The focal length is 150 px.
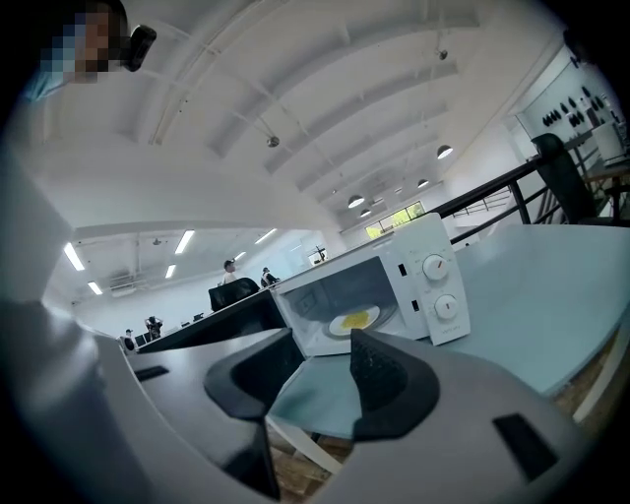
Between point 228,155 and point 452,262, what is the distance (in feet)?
11.51

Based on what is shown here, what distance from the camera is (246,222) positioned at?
2536mm

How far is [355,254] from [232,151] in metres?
3.33

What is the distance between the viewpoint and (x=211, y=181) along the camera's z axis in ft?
6.70

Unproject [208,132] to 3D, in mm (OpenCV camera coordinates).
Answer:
(-1843, -2065, 1772)

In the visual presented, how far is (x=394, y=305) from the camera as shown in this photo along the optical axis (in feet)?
1.28

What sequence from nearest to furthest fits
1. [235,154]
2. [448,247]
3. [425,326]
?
1. [448,247]
2. [425,326]
3. [235,154]

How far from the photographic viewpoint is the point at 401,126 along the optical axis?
10.377ft

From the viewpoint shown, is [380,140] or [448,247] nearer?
[448,247]

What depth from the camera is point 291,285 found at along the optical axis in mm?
380

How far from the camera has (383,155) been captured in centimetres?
410.9

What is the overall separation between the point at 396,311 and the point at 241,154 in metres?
3.56

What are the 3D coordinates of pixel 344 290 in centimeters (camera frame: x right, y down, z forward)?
(11.7, 15.9, 61.4)

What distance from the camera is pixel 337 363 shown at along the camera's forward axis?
34.2cm

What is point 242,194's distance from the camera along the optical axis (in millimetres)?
2626

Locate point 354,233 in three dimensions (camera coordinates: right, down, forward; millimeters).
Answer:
(1496, -768, 5665)

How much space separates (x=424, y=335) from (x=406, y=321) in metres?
0.06

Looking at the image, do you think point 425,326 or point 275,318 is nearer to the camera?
point 425,326

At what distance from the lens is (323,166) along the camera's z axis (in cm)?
419.6

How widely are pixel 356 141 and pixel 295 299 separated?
4.69 metres

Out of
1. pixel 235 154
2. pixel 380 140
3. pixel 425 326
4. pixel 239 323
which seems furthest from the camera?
pixel 380 140

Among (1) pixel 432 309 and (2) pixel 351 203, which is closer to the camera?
(1) pixel 432 309

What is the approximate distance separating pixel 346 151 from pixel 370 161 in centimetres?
102.0
